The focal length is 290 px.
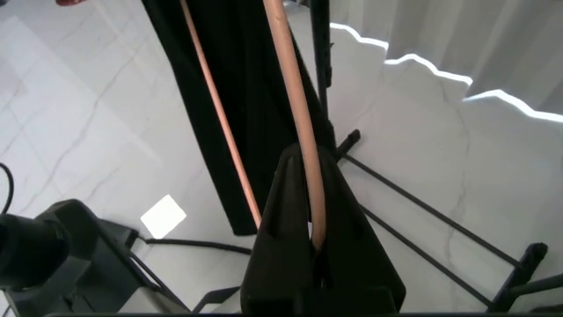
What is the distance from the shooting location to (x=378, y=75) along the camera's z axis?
55.31 inches

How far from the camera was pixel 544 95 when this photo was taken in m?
1.086

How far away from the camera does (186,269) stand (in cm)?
108.6

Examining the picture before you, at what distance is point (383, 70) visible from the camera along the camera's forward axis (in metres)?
1.412

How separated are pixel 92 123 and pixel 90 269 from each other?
1442mm

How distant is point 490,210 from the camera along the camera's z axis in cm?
100.6

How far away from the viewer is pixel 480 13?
1.060 meters

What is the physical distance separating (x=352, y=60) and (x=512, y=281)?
1.131m

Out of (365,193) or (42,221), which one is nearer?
(42,221)

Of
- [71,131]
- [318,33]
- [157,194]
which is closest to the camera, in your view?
[318,33]

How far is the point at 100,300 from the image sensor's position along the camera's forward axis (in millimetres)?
358

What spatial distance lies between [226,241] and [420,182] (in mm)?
785

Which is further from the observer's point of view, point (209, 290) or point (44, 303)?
point (209, 290)

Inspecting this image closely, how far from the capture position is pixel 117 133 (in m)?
1.489

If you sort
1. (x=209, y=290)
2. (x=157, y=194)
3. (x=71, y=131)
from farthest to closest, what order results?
1. (x=71, y=131)
2. (x=157, y=194)
3. (x=209, y=290)

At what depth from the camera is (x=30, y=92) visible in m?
1.790

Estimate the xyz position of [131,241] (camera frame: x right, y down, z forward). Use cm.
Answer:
(-60.6, 34.0, 115.7)

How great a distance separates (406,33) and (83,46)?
6.675 feet

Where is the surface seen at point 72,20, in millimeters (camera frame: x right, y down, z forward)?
(-1561, -1033, 2125)

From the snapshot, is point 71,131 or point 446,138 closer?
point 446,138

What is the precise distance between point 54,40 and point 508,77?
273.5 cm

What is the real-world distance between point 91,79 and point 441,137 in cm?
195.1

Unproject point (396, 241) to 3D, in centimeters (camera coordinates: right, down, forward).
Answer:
(41.1, 29.5, 100.9)
